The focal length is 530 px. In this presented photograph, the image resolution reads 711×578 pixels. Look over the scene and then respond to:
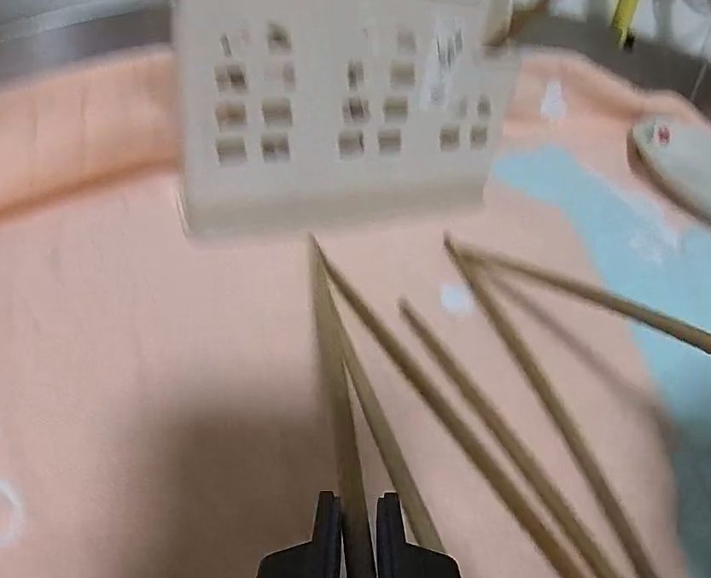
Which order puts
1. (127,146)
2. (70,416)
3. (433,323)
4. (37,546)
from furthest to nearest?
(127,146), (433,323), (70,416), (37,546)

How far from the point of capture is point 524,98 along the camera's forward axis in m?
0.441

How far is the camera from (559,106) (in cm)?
46.0

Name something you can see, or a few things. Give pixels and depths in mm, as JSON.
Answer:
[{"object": "cream plastic utensil holder", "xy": [338, 107], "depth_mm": 250}, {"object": "soft peach towel", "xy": [56, 354], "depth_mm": 208}]

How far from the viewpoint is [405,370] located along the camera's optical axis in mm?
225

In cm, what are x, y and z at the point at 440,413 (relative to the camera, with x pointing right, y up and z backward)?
(3.5, -5.1, -21.0)

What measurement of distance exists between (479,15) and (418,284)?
0.478 feet

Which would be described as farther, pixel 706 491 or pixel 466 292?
pixel 466 292

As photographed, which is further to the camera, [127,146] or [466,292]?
[127,146]

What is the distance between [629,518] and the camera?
17.9cm

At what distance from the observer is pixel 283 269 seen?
0.266 metres

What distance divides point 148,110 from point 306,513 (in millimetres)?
258

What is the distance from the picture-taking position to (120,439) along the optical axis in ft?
0.596

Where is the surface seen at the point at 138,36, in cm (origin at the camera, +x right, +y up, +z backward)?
(-13.3, 16.4, -28.4)

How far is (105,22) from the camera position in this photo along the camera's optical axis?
268mm

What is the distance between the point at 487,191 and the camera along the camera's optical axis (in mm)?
358

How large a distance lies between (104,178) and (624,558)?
348 mm

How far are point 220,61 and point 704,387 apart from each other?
29.7cm
